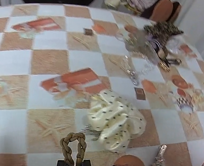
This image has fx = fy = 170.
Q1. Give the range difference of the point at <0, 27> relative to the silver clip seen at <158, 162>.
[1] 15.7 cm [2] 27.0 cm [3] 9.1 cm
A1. [3] 9.1 cm

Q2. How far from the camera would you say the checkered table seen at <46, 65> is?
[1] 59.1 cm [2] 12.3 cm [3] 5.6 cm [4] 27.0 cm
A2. [4] 27.0 cm

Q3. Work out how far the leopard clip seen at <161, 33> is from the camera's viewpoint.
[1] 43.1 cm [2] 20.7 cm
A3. [1] 43.1 cm

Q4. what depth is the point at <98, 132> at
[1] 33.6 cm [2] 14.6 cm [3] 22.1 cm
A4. [3] 22.1 cm

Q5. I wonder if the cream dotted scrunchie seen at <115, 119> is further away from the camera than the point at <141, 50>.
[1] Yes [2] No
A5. [2] No

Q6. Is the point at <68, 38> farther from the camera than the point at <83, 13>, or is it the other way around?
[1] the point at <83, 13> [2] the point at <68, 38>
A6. [1] the point at <83, 13>

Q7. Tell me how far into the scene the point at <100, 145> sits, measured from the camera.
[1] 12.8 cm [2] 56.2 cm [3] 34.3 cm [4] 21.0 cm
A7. [4] 21.0 cm

